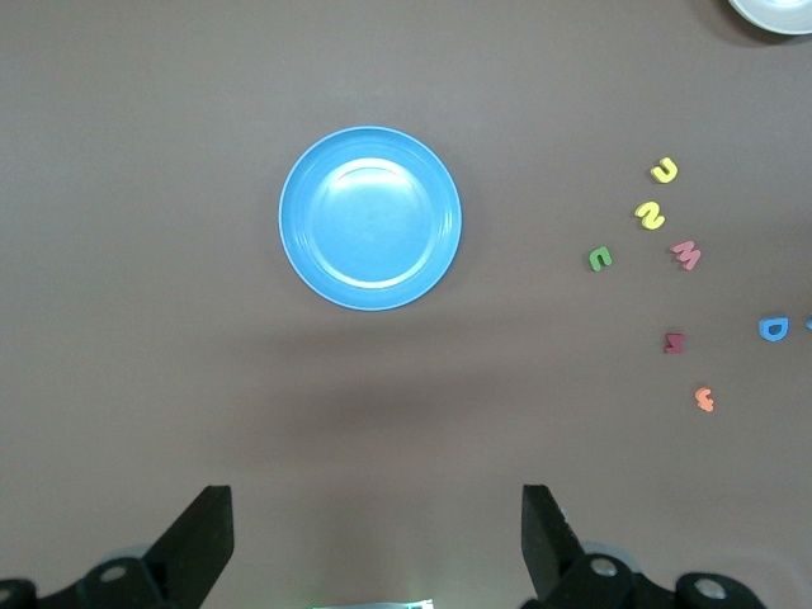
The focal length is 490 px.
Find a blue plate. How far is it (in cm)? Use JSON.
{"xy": [371, 215], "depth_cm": 54.7}
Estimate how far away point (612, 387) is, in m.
0.610
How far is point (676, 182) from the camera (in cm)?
56.5
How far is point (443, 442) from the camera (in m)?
0.613
